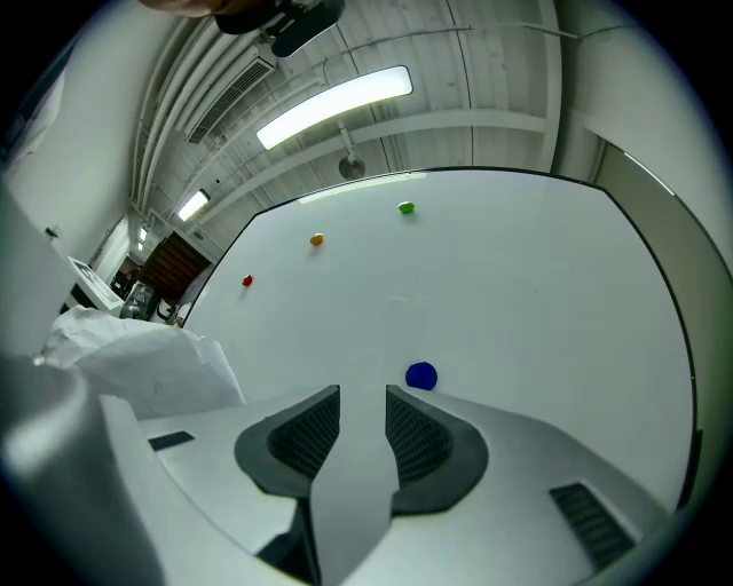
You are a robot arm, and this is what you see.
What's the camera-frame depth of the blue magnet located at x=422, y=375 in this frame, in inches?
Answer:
~5.8 inches
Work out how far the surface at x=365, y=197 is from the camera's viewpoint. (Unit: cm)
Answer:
~38.0 centimetres
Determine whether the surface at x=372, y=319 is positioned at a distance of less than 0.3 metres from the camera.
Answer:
Yes
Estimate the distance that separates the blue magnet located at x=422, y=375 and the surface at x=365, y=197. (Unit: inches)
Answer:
~15.2 inches
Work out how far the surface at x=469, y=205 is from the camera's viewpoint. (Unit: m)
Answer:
~0.266 metres
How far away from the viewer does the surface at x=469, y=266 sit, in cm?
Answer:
~20.1 centimetres
